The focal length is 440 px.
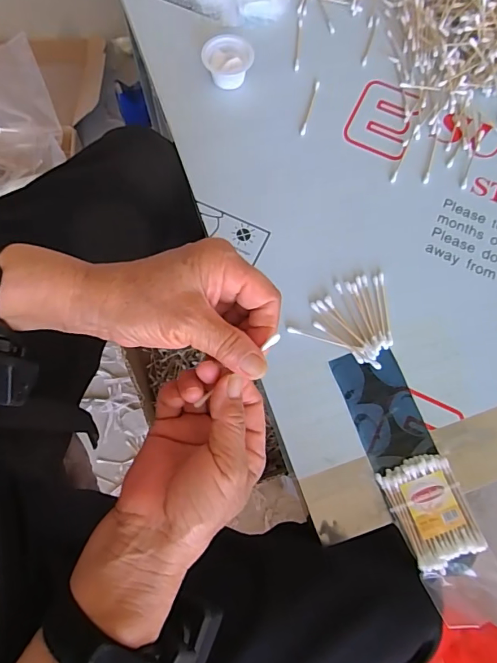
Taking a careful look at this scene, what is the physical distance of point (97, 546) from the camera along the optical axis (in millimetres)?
244

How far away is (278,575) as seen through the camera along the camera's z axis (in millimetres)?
338

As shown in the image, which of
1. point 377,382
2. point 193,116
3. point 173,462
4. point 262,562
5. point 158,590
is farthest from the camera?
point 193,116

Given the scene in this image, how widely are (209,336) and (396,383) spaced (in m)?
0.226

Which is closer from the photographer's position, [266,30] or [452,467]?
[452,467]

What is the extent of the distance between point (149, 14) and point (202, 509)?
556mm

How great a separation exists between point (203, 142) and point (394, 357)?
0.303 meters

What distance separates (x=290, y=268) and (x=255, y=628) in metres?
0.298

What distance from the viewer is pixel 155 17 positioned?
0.515m

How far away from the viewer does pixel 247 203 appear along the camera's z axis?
1.479 ft

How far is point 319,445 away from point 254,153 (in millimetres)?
307

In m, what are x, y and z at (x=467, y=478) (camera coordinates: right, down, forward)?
(0.189, 0.127, 0.376)

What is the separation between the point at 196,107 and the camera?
0.485m

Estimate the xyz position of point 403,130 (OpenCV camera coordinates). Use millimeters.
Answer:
(168, -217, 472)

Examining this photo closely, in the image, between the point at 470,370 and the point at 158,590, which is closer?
the point at 158,590

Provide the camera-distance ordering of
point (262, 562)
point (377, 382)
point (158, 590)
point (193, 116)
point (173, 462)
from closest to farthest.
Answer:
1. point (158, 590)
2. point (173, 462)
3. point (262, 562)
4. point (377, 382)
5. point (193, 116)

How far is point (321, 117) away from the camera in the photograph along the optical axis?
47.2cm

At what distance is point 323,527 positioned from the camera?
360mm

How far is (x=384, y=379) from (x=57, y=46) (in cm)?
114.3

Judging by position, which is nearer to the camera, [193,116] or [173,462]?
[173,462]

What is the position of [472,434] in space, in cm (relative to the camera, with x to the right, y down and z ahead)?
(20.0, 9.2, 38.9)

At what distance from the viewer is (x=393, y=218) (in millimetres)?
445

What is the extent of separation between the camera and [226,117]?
0.481 metres
